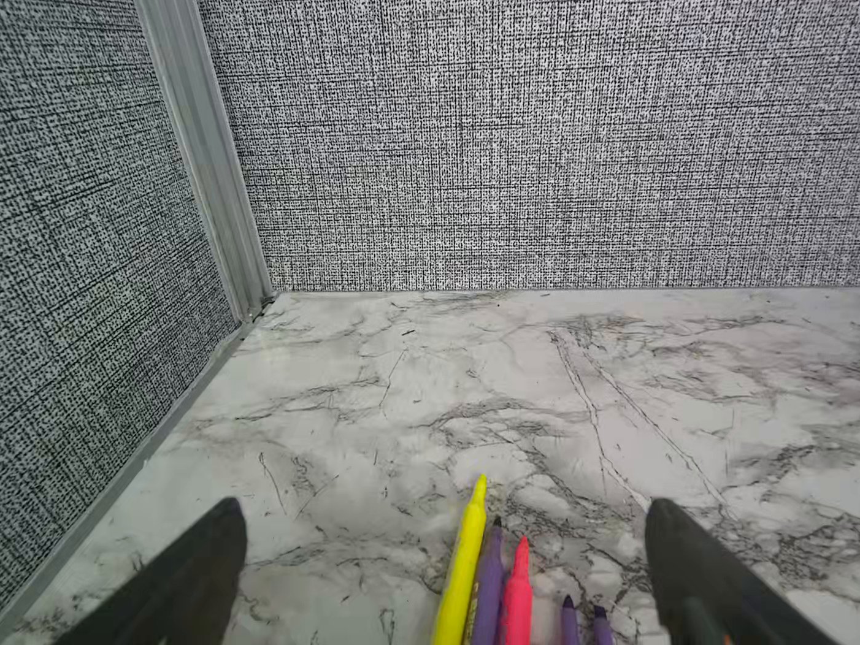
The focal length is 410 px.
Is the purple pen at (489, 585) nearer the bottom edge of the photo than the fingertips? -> Yes.
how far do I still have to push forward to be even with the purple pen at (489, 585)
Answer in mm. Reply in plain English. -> Along the gripper's pointing direction, the purple pen at (489, 585) lies ahead of the fingertips by 66 mm.
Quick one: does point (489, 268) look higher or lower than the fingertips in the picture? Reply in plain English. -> In the picture, point (489, 268) appears higher than the fingertips.
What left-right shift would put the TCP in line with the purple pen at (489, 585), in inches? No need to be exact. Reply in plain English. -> Relative to the jaws, the side-to-side position of the purple pen at (489, 585) is 1 in to the right.
